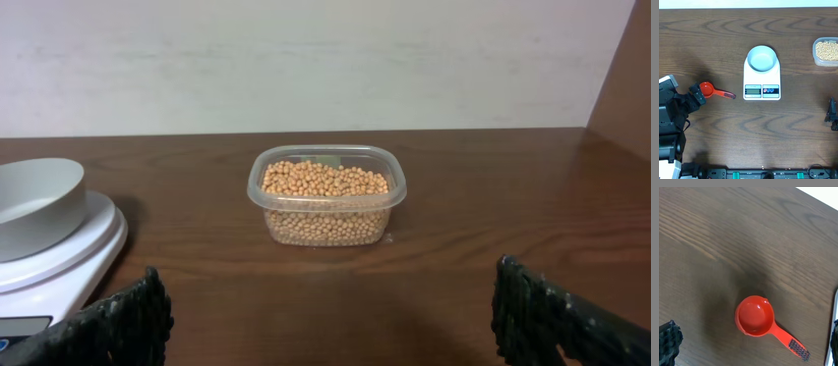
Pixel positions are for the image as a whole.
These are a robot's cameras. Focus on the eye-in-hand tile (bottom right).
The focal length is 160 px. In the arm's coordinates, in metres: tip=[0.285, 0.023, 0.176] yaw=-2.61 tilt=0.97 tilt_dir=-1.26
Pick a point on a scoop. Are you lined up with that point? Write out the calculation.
Scoop: pixel (756, 318)
Spot straight below the gripper: (721, 349)
Offset right in the image ≈ 0.054 m
Offset up in the image ≈ 0.051 m
Image right, in the arm's axes = (cos(yaw), sin(yaw)) = (cos(-2.61), sin(-2.61)) = (-0.862, -0.507)
Image up, in the arm's axes = (-sin(yaw), cos(yaw)) = (0.507, -0.862)
Move = offset right · image right + offset up · image up = 0.054 · (-0.862, -0.507) + 0.051 · (0.507, -0.862) = (-0.021, -0.071) m
Goal = tip + move = (0.285, 0.023) + (-0.021, -0.071) = (0.264, -0.048) m
Length of the move = √((-0.021)² + (-0.071)²) = 0.074 m
Lined up (within 0.02 m)? 0.074 ≥ 0.02, so no
